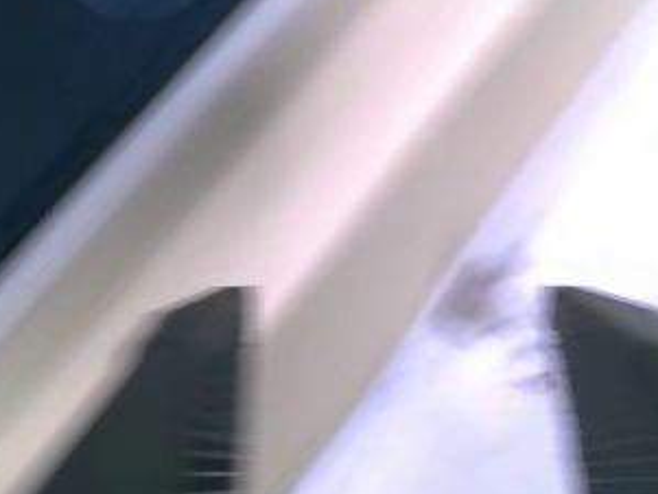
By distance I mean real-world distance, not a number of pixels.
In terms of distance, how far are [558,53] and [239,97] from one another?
2.91 inches

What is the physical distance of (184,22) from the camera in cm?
17.7

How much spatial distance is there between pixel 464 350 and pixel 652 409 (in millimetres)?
101

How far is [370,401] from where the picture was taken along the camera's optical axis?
0.168m

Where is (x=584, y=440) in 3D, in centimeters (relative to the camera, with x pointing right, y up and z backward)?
(2.6, -2.0, -8.7)

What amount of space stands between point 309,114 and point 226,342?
0.104 metres

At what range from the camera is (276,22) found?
18.3cm

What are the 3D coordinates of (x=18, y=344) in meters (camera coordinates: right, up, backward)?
(-0.056, -0.018, -0.156)

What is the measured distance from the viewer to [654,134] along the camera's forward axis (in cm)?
19.4

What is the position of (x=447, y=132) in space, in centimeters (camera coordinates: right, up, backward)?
(2.5, 2.5, -18.6)

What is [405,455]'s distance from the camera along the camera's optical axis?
16.6 cm

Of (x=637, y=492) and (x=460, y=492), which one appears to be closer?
(x=637, y=492)

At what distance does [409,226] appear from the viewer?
17.9cm

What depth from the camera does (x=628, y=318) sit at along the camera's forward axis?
0.086 metres

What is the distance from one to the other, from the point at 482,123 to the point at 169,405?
0.132 meters

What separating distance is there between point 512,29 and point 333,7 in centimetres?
4.2

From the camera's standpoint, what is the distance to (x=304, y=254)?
0.173 meters

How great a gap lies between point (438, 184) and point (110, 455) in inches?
4.96

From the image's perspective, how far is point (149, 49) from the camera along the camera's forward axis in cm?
17.4

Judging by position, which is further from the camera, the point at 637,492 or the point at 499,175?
the point at 499,175

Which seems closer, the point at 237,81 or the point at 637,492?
the point at 637,492
